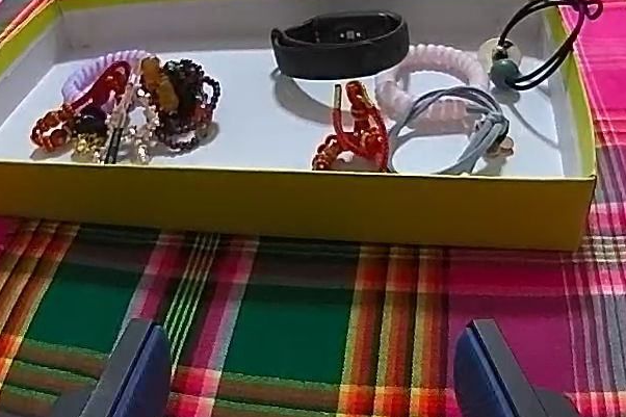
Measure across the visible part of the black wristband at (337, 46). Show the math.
Real size ~ 6.1 cm
Opposite edges: (273, 52), (409, 40)
Size in the image = sqrt((409 - 273)**2 + (52 - 40)**2) = 137 px
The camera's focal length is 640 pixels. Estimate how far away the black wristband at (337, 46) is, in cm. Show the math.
Depth = focal length * real size / size in the image = 640 * 6.1 / 137 = 28.5 cm
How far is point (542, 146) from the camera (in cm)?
24.8
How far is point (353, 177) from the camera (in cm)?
20.1
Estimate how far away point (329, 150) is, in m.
0.248
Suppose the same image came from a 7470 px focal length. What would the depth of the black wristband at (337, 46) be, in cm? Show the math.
Depth = focal length * real size / size in the image = 7470 * 6.1 / 137 = 332.6 cm
